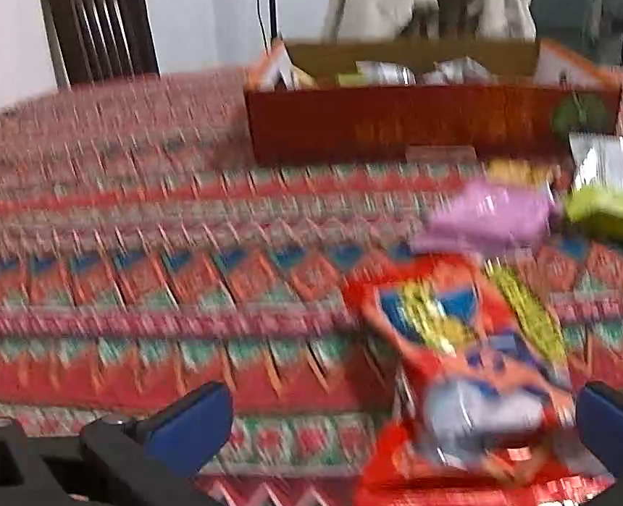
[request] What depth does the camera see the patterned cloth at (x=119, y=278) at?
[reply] 33.0 centimeters
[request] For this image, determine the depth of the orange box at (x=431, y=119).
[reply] 42.8 centimeters
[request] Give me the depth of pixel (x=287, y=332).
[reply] 27.4 centimeters
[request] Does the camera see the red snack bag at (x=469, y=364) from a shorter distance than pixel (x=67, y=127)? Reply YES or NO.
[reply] YES
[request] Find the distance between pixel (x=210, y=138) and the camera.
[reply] 53.3 centimeters
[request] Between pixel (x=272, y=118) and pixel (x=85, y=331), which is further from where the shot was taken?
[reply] pixel (x=272, y=118)
